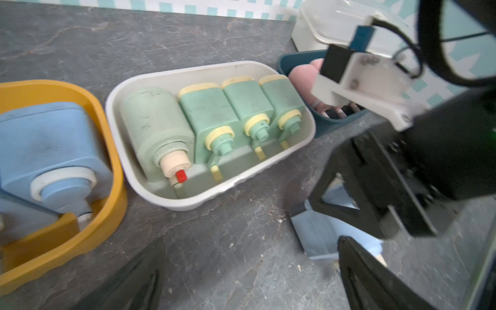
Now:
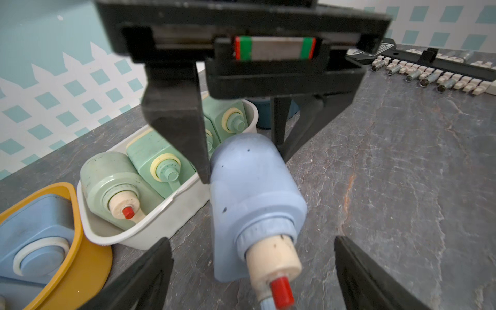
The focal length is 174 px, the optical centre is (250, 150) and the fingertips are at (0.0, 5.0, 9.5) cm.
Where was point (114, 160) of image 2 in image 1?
[173, 107]
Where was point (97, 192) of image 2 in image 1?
[156, 142]
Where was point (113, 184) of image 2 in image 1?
[173, 139]
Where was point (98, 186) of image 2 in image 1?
[159, 136]
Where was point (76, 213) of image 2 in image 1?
[110, 145]
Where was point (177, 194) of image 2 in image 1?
[238, 180]
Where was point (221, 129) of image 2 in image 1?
[276, 123]
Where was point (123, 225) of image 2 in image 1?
[153, 176]
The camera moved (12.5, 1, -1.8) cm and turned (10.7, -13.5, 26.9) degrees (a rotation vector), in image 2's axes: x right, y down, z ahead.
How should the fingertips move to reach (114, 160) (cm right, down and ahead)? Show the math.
Same point in image 1: (173, 107)
Lens distortion: small
Corrected for the turn = (173, 107) rotated by (-10.7, 13.5, -26.9) degrees = (215, 168)
Shift in x = 215 - 114 = 101 px
Pixels from centre = 215 - 250 = -35 px
Depth = (focal length * move right - pixels from centre * move ahead) / shift = (174 * 12.5 - (-35) * (-1.8)) / 101 = (2175 - 63) / 101 = 2112 / 101 = 20.9 cm
Right of the camera = (x - centre x) * depth / focal length = (114 - 250) * 20.9 / 174 = -16.3 cm
Down from the camera = (y - centre y) * depth / focal length = (160 - 150) * 20.9 / 174 = 1.2 cm
From the fingertips = (right, down, depth) - fingertips = (-16.3, 1.2, 20.9) - (0.0, 5.0, 9.5) = (-16.3, -3.8, 11.4) cm
Between the fingers? no
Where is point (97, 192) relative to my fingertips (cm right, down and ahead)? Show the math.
Same point in image 1: (156, 142)
Lens distortion: small
Corrected for the turn = (156, 142) rotated by (-10.7, 13.5, -26.9) degrees = (214, 205)
Shift in x = 214 - 97 = 117 px
Pixels from centre = 214 - 250 = -36 px
Depth = (focal length * move right - pixels from centre * move ahead) / shift = (174 * 12.5 - (-36) * (-1.8)) / 117 = (2175 - 64.8) / 117 = 2110.2 / 117 = 18.0 cm
Right of the camera: about -15.9 cm
Down from the camera: about 4.1 cm
From the fingertips = (right, down, depth) - fingertips = (-15.9, 4.1, 18.0) - (0.0, 5.0, 9.5) = (-15.9, -0.9, 8.5) cm
Between the fingers? no
